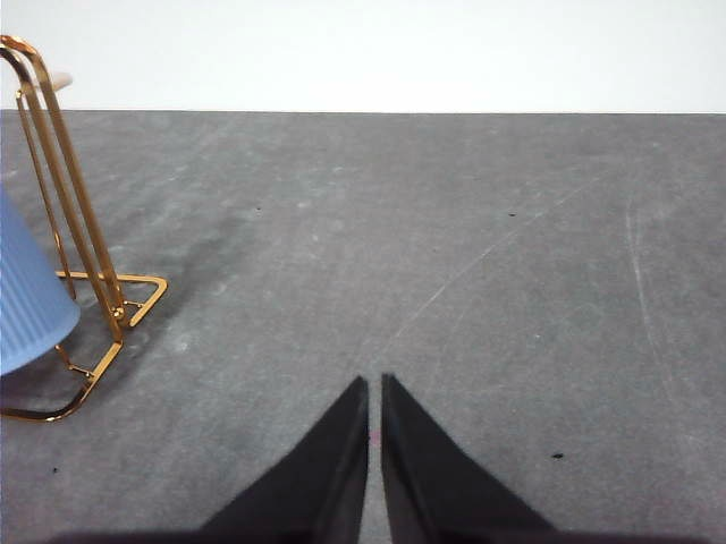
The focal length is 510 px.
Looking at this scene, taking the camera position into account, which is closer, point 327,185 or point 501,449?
point 501,449

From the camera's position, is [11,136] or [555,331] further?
[11,136]

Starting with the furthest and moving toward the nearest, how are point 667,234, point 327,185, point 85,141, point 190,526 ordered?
point 85,141
point 327,185
point 667,234
point 190,526

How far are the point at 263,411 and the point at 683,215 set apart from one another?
1.226 ft

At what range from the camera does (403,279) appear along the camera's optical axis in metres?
0.362

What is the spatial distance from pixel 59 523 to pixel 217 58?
1.960ft

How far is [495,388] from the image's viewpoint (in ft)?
0.899

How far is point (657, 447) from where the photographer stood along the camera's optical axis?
9.48 inches

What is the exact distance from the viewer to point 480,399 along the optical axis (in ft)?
0.880

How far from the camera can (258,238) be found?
415mm

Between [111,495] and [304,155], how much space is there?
15.92 inches

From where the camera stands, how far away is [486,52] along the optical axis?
0.633 meters

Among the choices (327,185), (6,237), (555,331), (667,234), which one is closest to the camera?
(6,237)

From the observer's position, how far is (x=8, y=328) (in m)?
0.222

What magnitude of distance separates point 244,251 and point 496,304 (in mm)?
195

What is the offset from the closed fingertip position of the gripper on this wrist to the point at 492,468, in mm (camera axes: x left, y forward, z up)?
(-54, 111, -61)

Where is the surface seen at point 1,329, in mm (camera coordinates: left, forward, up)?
(158, 219, -25)

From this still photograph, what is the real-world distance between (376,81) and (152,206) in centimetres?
34.0

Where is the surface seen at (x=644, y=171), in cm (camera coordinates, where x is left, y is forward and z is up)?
(-26.6, 50.2, 9.7)

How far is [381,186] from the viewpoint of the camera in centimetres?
49.1

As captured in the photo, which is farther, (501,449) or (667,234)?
(667,234)

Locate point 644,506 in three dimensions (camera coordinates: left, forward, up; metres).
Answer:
(-0.115, 0.217, -0.100)

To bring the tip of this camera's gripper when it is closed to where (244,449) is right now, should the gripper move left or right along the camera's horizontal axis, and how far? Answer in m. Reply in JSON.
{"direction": "left", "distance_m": 0.062}

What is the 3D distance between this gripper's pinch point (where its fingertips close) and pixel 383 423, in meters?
0.018

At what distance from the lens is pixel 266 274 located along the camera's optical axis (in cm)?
37.0

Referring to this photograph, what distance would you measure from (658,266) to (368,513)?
27.4 centimetres

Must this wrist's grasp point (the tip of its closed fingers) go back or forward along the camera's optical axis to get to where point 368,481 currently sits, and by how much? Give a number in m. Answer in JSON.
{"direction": "forward", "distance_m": 0.107}
